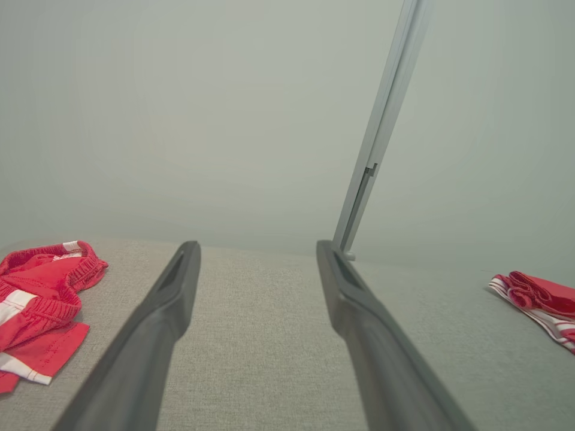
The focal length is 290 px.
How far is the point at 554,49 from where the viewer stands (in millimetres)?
730

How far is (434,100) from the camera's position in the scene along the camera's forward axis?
0.733 meters

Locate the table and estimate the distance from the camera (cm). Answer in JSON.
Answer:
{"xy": [253, 348], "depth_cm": 27.9}

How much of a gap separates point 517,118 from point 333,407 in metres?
0.872

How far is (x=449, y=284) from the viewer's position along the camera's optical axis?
0.517m

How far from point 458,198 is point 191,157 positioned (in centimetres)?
72.3

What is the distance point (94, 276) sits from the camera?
322 mm

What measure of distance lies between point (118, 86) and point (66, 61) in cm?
10.7

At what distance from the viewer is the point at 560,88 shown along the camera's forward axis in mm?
770

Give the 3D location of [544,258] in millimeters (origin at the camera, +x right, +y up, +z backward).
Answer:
(843, -143, -990)

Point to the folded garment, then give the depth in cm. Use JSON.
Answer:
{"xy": [569, 310], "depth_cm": 41.9}

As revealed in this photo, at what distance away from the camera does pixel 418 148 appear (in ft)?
2.543

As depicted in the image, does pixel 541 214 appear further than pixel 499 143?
Yes

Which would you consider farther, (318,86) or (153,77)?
(318,86)

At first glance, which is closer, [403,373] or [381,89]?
[403,373]

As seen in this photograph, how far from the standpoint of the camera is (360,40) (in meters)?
0.652

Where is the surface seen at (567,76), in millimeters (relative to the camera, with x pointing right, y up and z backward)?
(701, 348, -761)

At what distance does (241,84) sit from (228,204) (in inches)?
10.87

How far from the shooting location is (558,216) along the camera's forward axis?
3.044ft
